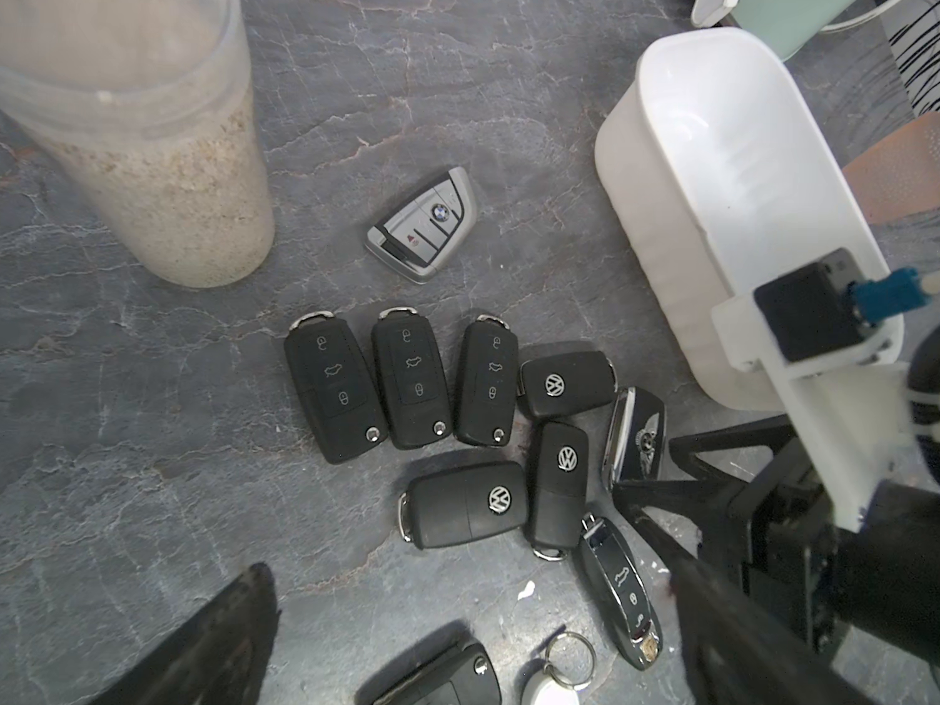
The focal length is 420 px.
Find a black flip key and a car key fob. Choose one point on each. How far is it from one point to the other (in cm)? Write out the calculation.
Black flip key: pixel (563, 446), depth ≈ 23.8 cm
Car key fob: pixel (334, 383), depth ≈ 19.8 cm
Offset in the image plane ≈ 12.2 cm
Depth offset = 23.8 − 19.8 = 4.0 cm
Total distance = √(offset in the image plane² + depth offset²) = √(12.2² + 4.0²) = 12.8 cm
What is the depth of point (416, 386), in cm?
21.2
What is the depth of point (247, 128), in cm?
13.6
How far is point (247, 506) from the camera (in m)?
0.190
